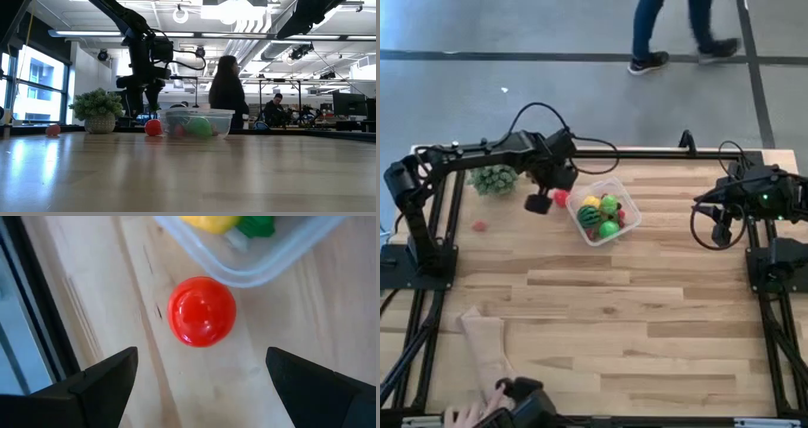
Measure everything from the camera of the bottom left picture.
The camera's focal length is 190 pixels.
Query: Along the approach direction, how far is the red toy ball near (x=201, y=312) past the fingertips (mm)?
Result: 33
